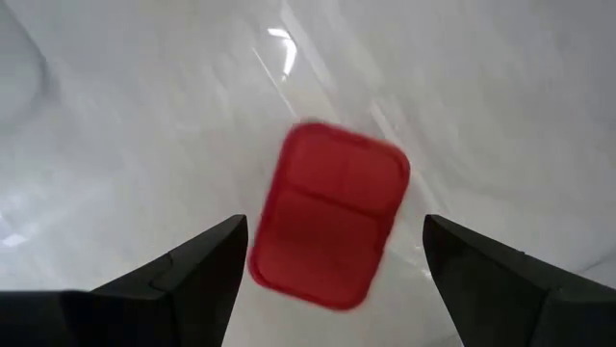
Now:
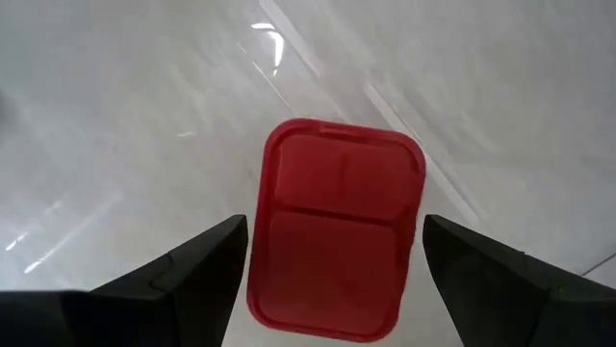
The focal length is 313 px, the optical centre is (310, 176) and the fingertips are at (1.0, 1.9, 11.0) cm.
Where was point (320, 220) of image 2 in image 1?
[320, 206]
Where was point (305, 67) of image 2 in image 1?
[314, 77]
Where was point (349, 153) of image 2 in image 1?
[352, 155]
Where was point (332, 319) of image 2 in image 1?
[320, 286]
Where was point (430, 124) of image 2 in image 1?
[423, 144]
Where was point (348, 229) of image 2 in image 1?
[343, 216]
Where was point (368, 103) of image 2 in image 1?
[369, 118]
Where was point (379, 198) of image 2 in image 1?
[371, 193]
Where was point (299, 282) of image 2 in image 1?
[297, 254]
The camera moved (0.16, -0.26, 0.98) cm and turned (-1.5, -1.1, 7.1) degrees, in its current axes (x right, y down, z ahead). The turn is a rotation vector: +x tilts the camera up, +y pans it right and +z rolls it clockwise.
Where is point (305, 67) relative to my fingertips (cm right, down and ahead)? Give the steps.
Same point in image 1: (314, 77)
Lens distortion: small
With the camera's turn undone = (314, 77) rotated by (1.5, 1.1, -7.1) degrees = (307, 68)
Disparity in x = 307 - 305 = 2 px, too small to triangulate
Estimated depth ≈ 16.7 cm
Right of the camera = (x - centre x) * depth / focal length = (305 - 310) * 16.7 / 313 = -0.3 cm
Down from the camera = (y - centre y) * depth / focal length = (67 - 176) * 16.7 / 313 = -5.8 cm
From the fingertips = (right, down, depth) - fingertips = (-0.3, -5.8, 16.7) - (1.0, 1.9, 11.0) = (-1.3, -7.7, 5.7) cm
Between the fingers? no
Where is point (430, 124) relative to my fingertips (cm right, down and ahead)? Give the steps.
Same point in image 1: (423, 144)
Lens distortion: small
With the camera's turn undone = (423, 144) rotated by (1.5, 1.1, -7.1) degrees = (425, 121)
Disparity in x = 425 - 430 = -5 px, too small to triangulate
Estimated depth ≈ 16.7 cm
Right of the camera = (x - centre x) * depth / focal length = (430 - 310) * 16.7 / 313 = 6.4 cm
Down from the camera = (y - centre y) * depth / focal length = (124 - 176) * 16.7 / 313 = -2.8 cm
From the fingertips = (right, down, depth) - fingertips = (6.4, -2.8, 16.7) - (1.0, 1.9, 11.0) = (5.4, -4.7, 5.7) cm
Between the fingers? no
